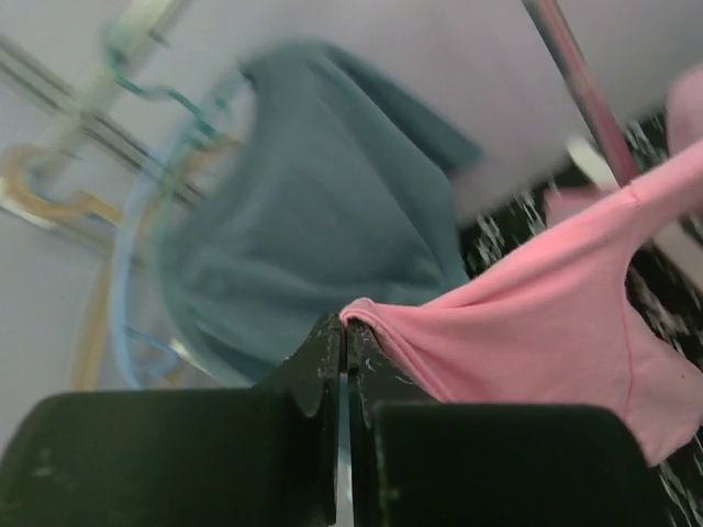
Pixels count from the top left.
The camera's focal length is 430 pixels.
**distance camera the point at column 576, row 176
(Unit: centimetres)**
64.5 centimetres

**distance camera the point at column 142, row 111
(Unit: centimetres)**
55.2 centimetres

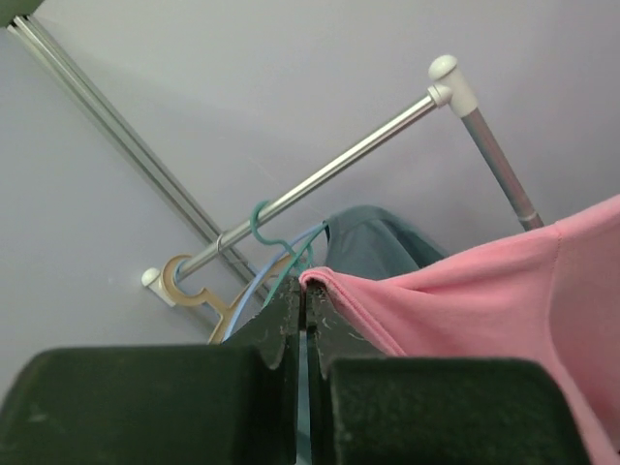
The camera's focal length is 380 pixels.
**distance camera the point at column 154, row 428
(Unit: centimetres)**
3.1 centimetres

**distance camera the point at column 438, row 434
(Unit: centimetres)**
3.3 centimetres

